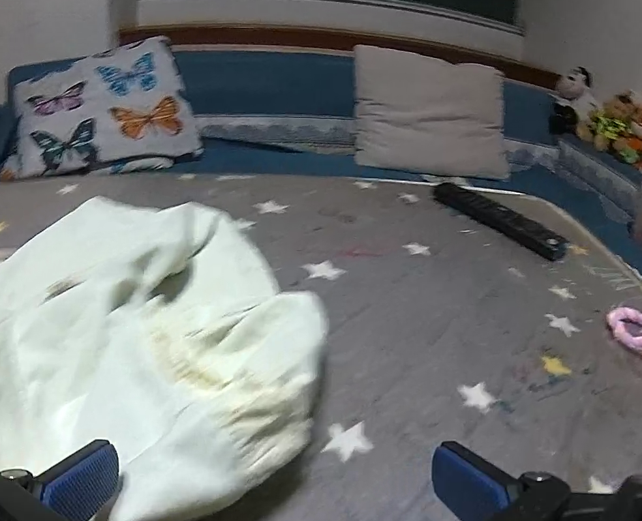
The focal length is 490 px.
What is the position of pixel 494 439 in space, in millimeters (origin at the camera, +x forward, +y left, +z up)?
(236, -96, -93)

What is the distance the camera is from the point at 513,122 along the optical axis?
1850mm

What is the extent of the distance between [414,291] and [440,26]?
2444 mm

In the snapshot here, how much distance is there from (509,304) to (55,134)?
1476 mm

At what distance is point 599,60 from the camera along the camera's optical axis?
5.867 feet

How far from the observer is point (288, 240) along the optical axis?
411 mm

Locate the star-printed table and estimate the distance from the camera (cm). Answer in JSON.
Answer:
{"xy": [438, 346], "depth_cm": 30.4}

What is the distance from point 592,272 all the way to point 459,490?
40.5 cm

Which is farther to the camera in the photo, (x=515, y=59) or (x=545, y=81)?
(x=515, y=59)

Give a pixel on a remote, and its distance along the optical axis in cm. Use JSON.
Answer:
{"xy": [497, 219], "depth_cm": 48.3}

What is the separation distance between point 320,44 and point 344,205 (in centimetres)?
176.0

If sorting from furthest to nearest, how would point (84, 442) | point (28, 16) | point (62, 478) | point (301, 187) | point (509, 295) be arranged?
1. point (28, 16)
2. point (301, 187)
3. point (509, 295)
4. point (84, 442)
5. point (62, 478)

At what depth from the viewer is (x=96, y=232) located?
0.382 meters

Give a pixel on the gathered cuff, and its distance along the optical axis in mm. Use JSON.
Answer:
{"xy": [236, 392], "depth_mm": 171}

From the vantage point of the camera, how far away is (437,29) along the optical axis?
234.6 cm

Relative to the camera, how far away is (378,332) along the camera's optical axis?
0.310m

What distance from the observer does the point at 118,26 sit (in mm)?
1807

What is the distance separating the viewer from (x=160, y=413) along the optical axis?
0.538ft

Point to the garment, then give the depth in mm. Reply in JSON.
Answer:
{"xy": [66, 346], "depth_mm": 206}

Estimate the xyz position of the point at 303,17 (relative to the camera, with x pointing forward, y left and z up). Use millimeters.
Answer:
(2243, 65, 1247)

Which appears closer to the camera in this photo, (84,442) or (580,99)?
(84,442)
